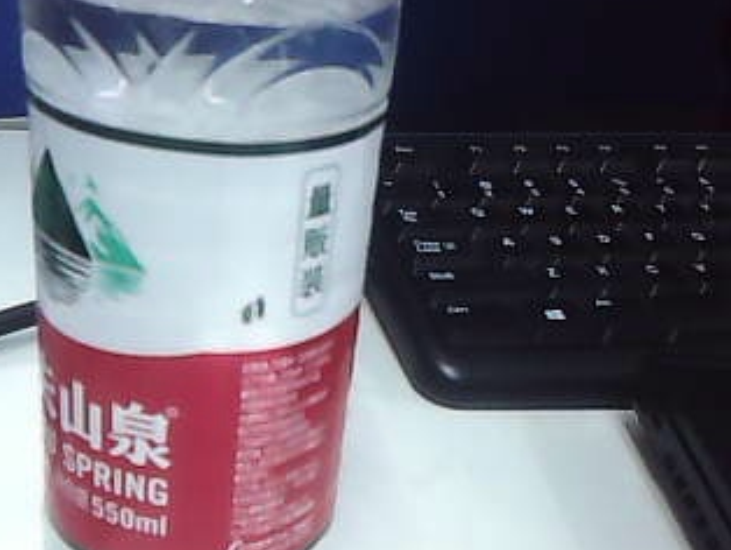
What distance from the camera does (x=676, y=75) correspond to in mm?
557

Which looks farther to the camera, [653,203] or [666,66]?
[666,66]

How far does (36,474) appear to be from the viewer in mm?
239

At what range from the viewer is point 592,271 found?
347mm

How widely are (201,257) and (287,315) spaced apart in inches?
0.64

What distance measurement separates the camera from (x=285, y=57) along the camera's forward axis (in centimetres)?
13.8

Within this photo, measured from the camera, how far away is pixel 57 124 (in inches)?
5.62

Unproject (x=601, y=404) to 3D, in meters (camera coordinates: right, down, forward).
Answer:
(0.068, 0.038, 0.310)

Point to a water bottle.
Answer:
(206, 311)

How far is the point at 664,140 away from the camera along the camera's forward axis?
44.0cm

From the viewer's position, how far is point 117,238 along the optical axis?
0.474ft

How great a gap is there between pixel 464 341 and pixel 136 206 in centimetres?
18.1

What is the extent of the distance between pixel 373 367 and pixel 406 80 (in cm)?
24.9

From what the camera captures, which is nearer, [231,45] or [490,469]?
[231,45]

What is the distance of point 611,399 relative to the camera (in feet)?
1.018

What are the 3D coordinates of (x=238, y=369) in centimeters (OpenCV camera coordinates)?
(-1.9, 1.4, 15.4)
